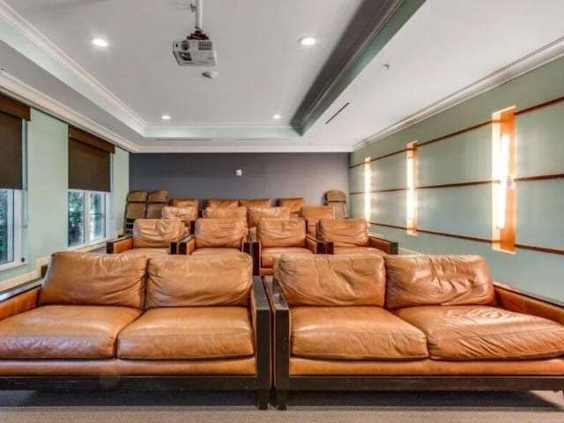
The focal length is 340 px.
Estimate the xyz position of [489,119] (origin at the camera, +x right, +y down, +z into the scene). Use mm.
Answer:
(2415, -1072, 3934)

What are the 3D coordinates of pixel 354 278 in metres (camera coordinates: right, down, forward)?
(0.50, 0.46, 2.31)

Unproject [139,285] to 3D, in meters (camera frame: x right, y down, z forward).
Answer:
(-0.98, 0.51, 2.32)

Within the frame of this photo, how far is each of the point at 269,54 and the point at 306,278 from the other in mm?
2639

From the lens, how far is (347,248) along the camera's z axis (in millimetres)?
4461

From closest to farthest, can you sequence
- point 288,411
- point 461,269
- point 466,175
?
point 288,411, point 461,269, point 466,175

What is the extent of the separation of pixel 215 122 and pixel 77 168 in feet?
8.63

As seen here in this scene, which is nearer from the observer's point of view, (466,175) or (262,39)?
(262,39)

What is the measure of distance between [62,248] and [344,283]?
4.81 meters

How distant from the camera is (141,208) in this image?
316 inches

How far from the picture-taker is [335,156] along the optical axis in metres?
8.76

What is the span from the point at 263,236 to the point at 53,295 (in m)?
2.66

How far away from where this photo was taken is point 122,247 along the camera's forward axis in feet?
14.0

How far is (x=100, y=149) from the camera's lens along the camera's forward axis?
6520 millimetres

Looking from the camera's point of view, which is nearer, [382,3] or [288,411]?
[288,411]

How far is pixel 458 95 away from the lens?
4336 mm

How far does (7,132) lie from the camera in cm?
404

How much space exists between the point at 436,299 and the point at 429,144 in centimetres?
354

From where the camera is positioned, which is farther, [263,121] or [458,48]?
[263,121]

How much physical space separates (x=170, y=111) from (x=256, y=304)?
5.00 metres

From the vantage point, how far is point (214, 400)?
192cm

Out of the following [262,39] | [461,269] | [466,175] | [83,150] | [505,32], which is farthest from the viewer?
[83,150]

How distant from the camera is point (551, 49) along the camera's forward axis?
9.90 feet
